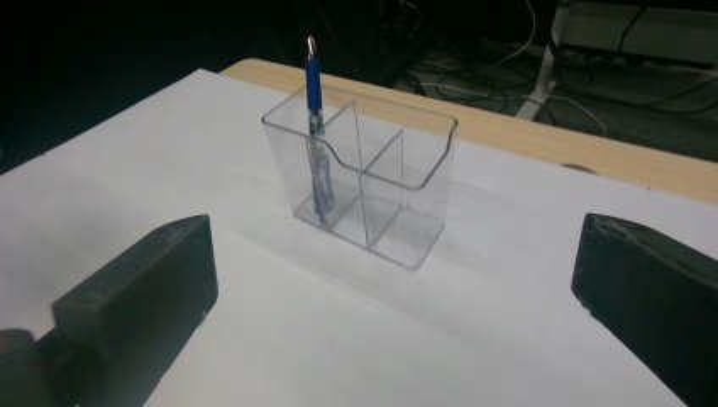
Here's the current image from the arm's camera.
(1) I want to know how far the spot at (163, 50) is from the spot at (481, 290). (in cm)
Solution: 134.5
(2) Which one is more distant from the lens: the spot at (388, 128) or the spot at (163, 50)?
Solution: spot at (163, 50)
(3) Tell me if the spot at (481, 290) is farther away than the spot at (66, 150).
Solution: No
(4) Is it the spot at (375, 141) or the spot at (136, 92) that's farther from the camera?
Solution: spot at (136, 92)
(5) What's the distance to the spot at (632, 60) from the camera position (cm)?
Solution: 162.7
